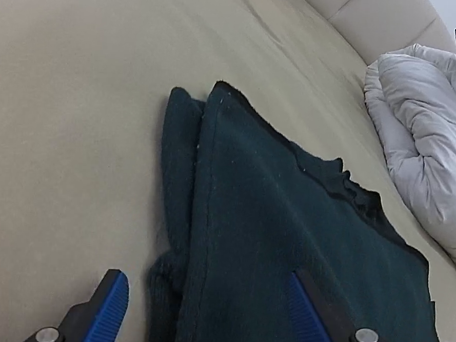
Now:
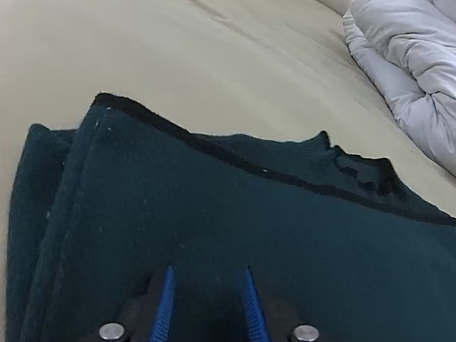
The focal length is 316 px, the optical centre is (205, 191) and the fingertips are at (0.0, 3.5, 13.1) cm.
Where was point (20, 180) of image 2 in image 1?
[168, 125]
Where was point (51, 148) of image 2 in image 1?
[191, 109]
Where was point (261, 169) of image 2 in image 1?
[302, 168]
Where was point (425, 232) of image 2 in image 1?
[395, 252]
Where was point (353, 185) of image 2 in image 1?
[352, 202]
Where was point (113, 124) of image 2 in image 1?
[230, 105]
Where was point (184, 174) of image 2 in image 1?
[268, 153]
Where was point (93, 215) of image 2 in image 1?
[221, 167]
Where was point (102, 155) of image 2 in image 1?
[225, 124]
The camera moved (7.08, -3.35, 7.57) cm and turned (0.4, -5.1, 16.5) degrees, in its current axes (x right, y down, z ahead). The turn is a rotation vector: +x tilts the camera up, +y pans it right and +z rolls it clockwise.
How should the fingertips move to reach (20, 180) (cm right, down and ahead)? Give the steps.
In image 1: (168, 125)
Lens distortion: too large to triangulate
Depth ≈ 13.1 cm
Right of the camera ≈ -8.7 cm
Down from the camera ≈ -0.5 cm
Offset = (right, down, depth) − fingertips = (-8.7, -0.5, 13.1) − (0.0, 3.5, 13.1) = (-8.7, -4.0, 0.0) cm
Is that point where the fingertips would close? no
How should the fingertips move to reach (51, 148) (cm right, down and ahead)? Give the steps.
In image 1: (191, 109)
Lens distortion: too large to triangulate
Depth ≈ 14.6 cm
Right of the camera ≈ -7.8 cm
Down from the camera ≈ -2.1 cm
Offset = (right, down, depth) − fingertips = (-7.8, -2.1, 14.6) − (0.0, 3.5, 13.1) = (-7.8, -5.6, 1.5) cm
Is that point where the fingertips would close? no
